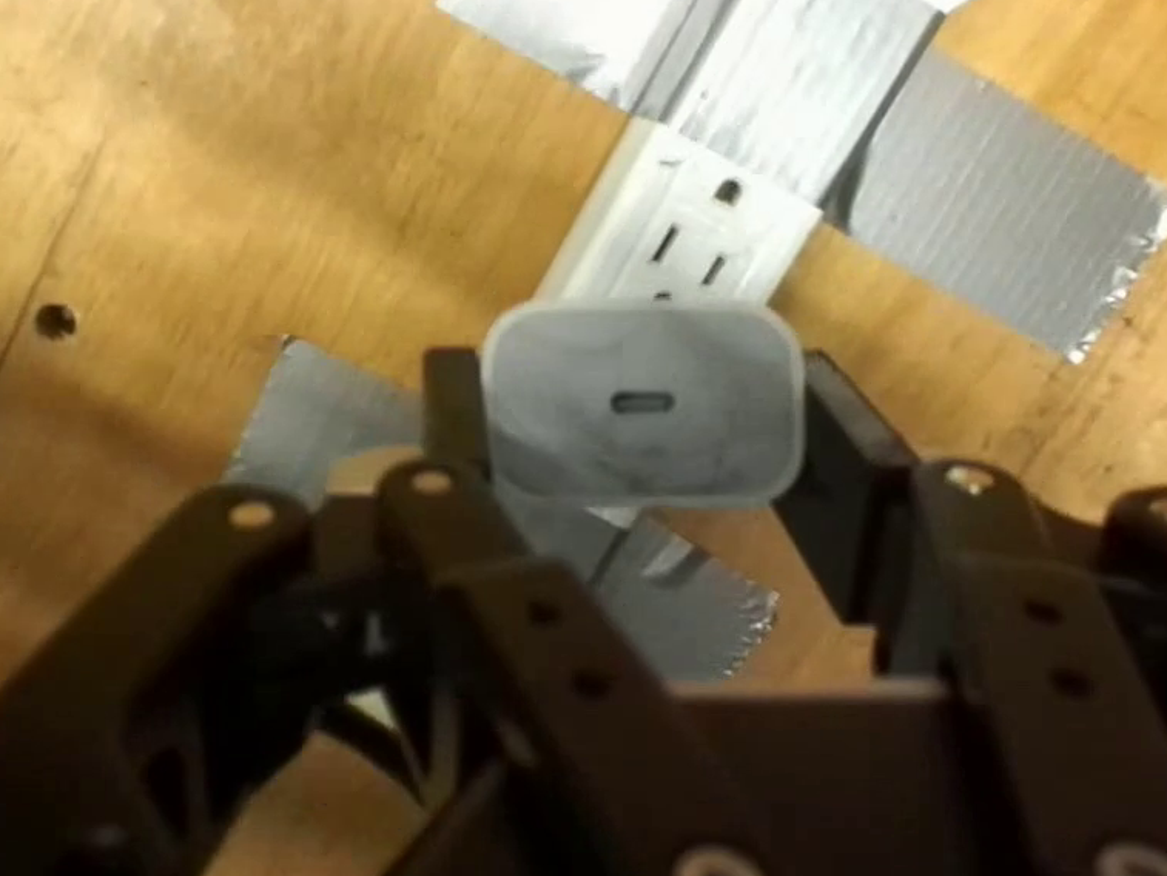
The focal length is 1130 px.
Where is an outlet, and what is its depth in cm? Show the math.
Location: (689, 230)
Edges: (586, 203), (767, 299)
Size in pixels = sqrt((767 - 586)^2 + (299 - 203)^2) = 205 px
Actual size ≈ 4.6 cm
Distance = focal length * actual size / size in pixels = 1130 * 4.6 / 205 = 25.4 cm
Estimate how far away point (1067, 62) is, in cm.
27.2
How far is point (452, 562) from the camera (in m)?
0.11
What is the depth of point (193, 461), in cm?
29.0
